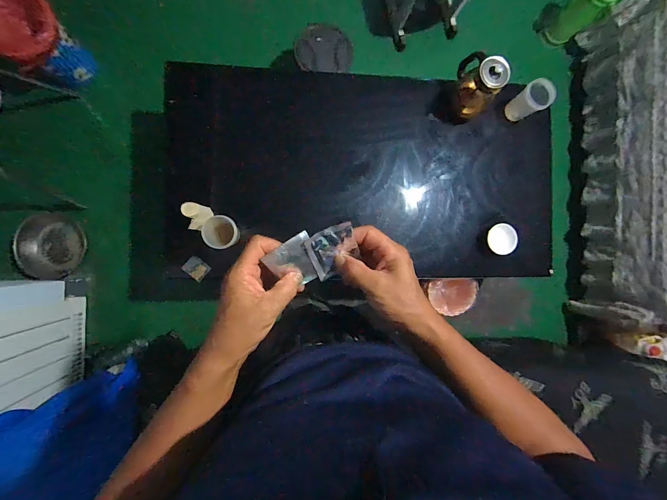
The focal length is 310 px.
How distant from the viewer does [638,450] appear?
1.245 m

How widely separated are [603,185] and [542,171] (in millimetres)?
603

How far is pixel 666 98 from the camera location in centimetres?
126.3

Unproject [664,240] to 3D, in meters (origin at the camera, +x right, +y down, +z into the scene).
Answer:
(1.332, -0.037, 1.235)

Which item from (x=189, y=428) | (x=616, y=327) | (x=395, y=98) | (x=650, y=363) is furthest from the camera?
(x=616, y=327)

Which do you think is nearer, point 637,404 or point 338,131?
point 338,131

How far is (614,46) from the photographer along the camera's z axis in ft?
4.796

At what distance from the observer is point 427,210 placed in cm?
109.3

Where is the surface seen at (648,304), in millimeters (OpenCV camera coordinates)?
(1338, 232, 1302)

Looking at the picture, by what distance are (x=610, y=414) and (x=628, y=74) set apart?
1.525 m

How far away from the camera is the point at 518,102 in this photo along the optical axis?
3.570 ft

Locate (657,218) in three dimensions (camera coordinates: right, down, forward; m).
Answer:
(1.323, -0.127, 1.252)

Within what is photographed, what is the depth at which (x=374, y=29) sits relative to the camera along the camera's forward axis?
1701 millimetres

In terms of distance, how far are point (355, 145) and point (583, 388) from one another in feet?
3.898

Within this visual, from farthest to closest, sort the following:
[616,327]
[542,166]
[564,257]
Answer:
[564,257] > [616,327] > [542,166]

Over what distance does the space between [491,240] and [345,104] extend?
2.273 feet

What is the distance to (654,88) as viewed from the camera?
4.340 feet

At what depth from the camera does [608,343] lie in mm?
1430

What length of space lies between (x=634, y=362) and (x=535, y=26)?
6.268ft

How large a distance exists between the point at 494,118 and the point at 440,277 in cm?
62.5

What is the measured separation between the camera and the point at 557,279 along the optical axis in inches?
64.60

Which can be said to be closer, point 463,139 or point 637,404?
point 463,139

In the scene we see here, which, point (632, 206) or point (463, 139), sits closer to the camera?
point (463, 139)
